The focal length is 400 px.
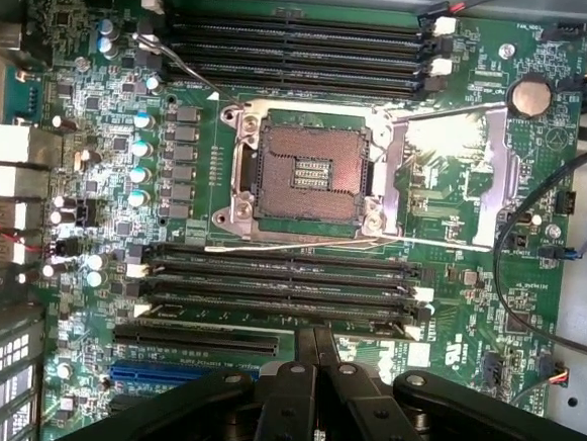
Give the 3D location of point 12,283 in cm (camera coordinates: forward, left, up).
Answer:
(21.1, 15.4, -3.5)

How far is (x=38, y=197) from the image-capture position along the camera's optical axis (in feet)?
0.69

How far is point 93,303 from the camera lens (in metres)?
0.22

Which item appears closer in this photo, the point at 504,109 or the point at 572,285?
the point at 504,109

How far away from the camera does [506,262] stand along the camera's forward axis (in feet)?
0.71

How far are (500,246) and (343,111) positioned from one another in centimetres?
10.6

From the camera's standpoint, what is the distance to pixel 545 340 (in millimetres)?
220

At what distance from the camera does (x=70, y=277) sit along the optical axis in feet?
0.71

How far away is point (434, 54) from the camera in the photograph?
0.670 feet

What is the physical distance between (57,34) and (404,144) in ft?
0.65

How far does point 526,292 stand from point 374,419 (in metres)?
0.17

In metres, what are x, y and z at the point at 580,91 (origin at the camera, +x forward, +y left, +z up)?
(0.216, -0.154, 0.069)

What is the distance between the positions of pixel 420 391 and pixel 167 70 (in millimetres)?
189

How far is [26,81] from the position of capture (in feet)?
0.69

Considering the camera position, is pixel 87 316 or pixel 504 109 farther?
pixel 87 316

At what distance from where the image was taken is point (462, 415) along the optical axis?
0.295 feet

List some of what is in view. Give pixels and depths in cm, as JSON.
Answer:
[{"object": "coin battery", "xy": [529, 94], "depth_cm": 21.2}, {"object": "bare processor socket", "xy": [304, 173], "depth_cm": 21.6}]
